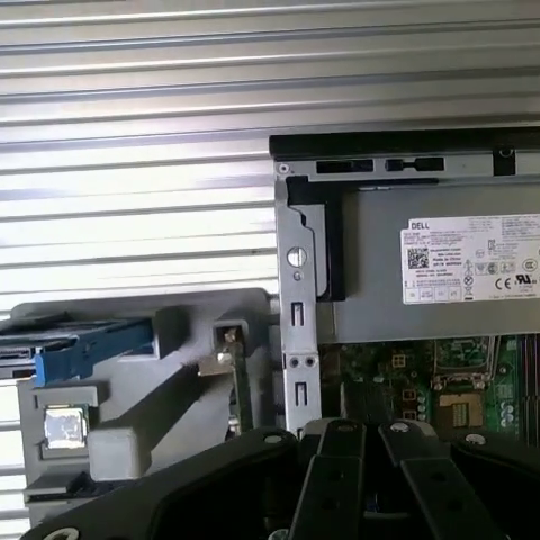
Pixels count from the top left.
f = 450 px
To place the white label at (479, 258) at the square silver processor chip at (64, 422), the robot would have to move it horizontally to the left in the image.
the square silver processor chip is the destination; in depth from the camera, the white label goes farther
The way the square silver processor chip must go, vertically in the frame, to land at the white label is up.
